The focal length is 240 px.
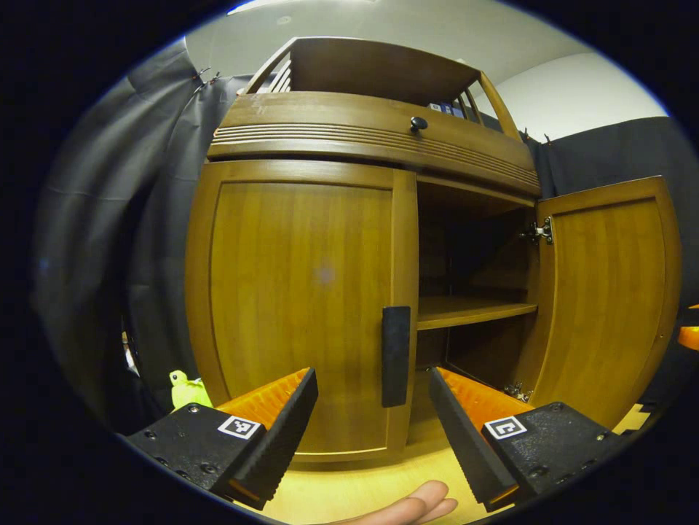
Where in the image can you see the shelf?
(470, 311)

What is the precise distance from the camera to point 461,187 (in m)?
0.175

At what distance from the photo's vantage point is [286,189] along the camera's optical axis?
0.461ft

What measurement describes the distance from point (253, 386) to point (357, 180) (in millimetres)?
177

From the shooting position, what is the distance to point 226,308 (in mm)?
130

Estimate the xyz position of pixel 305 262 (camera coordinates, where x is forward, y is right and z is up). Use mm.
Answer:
(142, -27, 0)

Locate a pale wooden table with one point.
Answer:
[361,481]

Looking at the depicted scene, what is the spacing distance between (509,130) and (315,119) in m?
0.282

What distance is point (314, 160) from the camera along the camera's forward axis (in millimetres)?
145

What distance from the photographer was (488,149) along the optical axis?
0.587 ft

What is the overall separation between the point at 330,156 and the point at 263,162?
1.85 inches

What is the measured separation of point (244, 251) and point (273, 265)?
21 millimetres

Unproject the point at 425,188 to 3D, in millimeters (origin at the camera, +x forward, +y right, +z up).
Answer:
(186, 65, 74)

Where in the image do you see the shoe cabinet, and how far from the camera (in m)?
(376,138), 0.156 m

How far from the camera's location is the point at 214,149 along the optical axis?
13.3 cm

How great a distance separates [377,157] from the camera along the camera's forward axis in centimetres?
15.4

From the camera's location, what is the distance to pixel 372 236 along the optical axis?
151 millimetres
